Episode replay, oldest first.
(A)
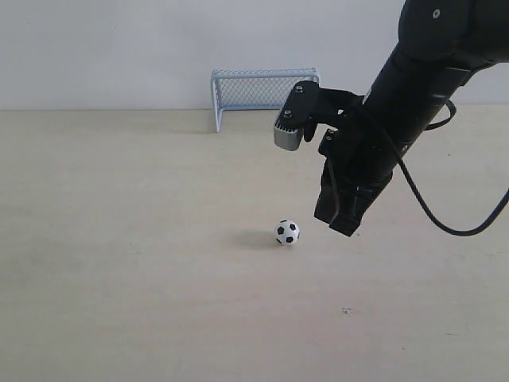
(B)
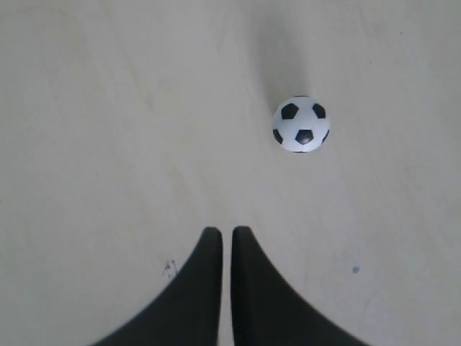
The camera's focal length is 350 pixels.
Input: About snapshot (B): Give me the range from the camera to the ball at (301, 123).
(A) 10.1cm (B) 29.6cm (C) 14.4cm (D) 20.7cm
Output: D
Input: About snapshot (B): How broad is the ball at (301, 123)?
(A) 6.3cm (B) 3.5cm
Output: B
